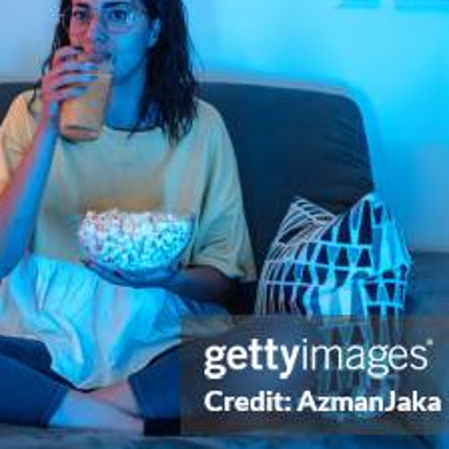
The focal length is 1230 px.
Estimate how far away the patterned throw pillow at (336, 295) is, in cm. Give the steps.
Opposite edges: (368, 192), (367, 420)
Real size ≈ 33.9 cm
Apparent size = √((368 − 367)² + (420 − 192)²) = 228 px
Depth = focal length × real size / apparent size = 1230 × 33.9 / 228 = 182.9 cm
